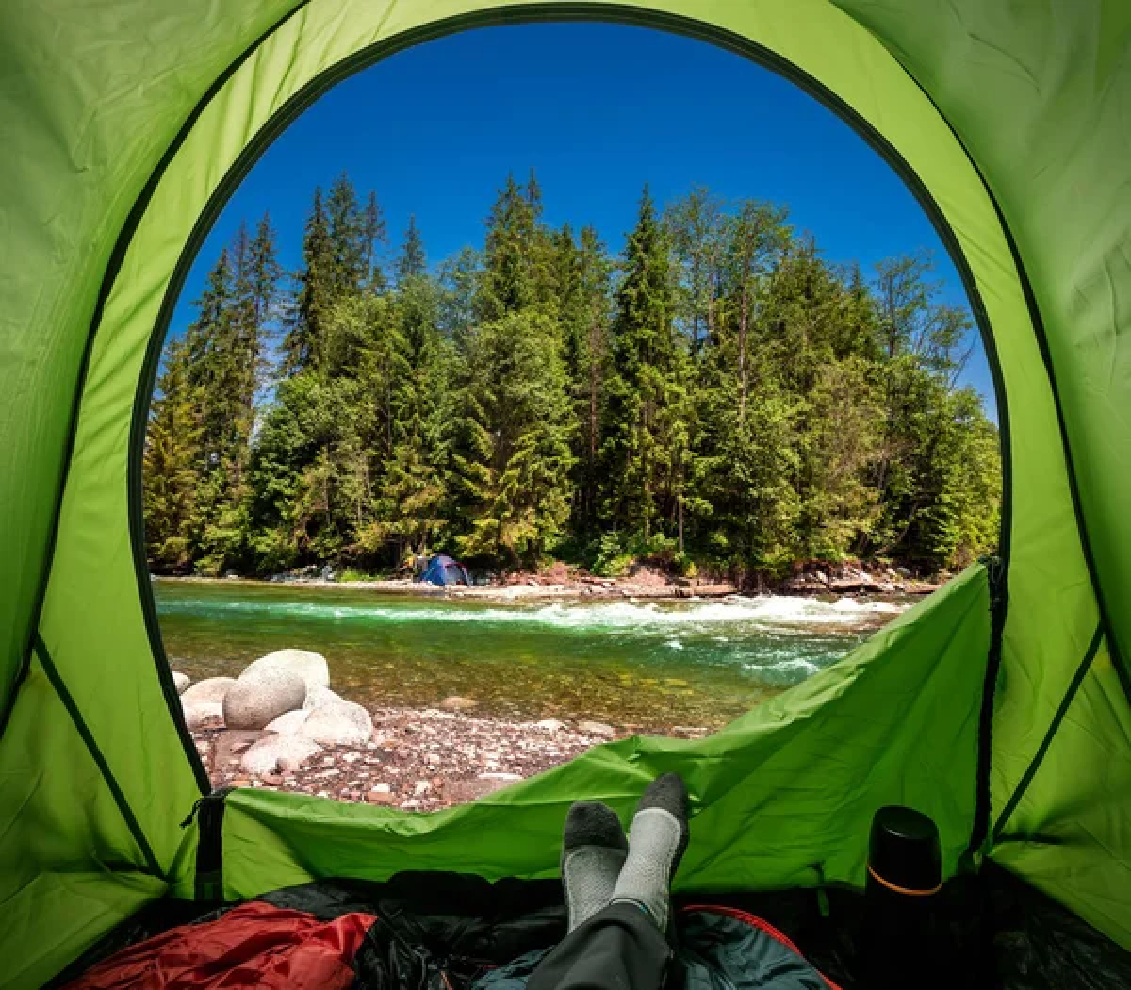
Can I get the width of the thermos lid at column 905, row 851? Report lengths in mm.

around 85 mm

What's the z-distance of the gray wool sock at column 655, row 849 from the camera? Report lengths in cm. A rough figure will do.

around 91 cm

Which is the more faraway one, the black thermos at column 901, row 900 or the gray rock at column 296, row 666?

the gray rock

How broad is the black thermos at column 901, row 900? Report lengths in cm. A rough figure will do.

around 8 cm

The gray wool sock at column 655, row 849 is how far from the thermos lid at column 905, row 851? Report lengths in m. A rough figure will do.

around 0.29 m

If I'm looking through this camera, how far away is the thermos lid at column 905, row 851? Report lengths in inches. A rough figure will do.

around 32 in

